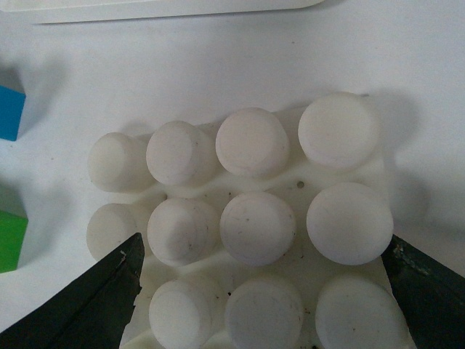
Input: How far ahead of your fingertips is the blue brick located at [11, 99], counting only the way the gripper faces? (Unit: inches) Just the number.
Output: 4.1
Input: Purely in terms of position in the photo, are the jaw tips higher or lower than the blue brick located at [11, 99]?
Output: lower
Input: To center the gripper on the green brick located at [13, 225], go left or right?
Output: left
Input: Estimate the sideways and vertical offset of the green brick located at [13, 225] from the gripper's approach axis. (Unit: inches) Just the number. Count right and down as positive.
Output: [-5.4, 1.5]
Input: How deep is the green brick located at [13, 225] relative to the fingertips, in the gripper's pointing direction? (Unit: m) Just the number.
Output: 0.055
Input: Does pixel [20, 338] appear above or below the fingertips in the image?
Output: below
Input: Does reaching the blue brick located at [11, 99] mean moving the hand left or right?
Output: left
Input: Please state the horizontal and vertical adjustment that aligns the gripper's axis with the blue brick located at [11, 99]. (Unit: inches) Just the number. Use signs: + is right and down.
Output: [-5.8, -0.9]
